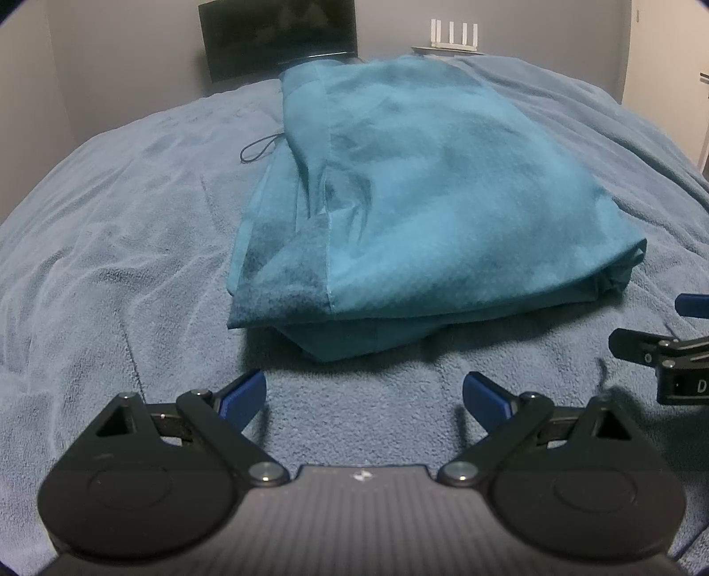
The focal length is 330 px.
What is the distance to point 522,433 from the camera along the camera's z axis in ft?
0.238

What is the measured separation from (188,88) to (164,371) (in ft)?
7.586

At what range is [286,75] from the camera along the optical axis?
0.355 meters

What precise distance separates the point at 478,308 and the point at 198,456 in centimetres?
16.5

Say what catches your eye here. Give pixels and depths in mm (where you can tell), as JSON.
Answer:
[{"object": "blue-grey fleece blanket", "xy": [111, 248]}, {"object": "teal garment", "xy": [421, 204], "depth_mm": 209}]

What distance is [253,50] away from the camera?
4.961ft

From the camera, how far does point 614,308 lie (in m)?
0.220

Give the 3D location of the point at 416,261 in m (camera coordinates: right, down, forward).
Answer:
(0.031, -0.018, 0.176)

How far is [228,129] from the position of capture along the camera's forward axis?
54.7 centimetres

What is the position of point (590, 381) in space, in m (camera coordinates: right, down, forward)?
(0.162, 0.060, 0.183)

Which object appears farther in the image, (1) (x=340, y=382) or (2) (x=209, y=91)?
(2) (x=209, y=91)

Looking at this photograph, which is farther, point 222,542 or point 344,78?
point 344,78

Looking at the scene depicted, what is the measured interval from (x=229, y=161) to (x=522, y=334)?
418mm

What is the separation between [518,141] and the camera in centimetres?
23.5

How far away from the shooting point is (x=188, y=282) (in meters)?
0.251

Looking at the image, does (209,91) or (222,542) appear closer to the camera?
(222,542)

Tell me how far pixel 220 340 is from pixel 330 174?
147 mm

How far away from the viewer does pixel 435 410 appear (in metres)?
0.181
